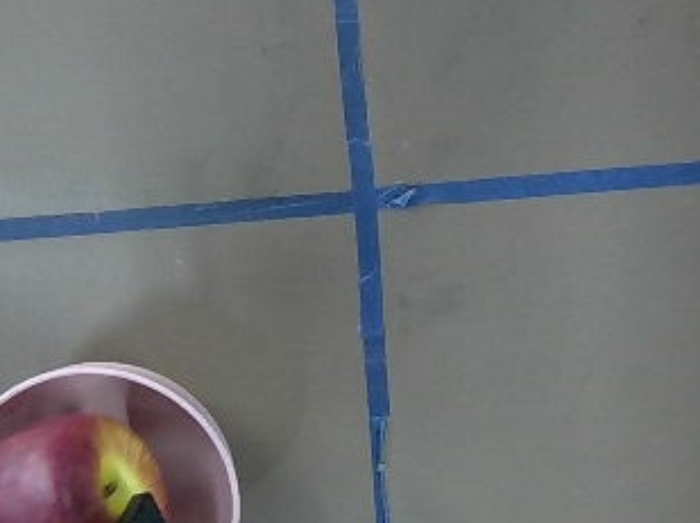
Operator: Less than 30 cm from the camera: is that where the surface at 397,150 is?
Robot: No.
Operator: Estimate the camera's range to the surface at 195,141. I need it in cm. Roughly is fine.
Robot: 46 cm.
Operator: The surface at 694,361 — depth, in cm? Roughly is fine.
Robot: 48 cm.
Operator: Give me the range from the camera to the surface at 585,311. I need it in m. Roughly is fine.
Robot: 0.47 m.
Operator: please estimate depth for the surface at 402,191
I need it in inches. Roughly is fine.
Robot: 18 in.
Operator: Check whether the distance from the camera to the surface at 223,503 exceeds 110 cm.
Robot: No.
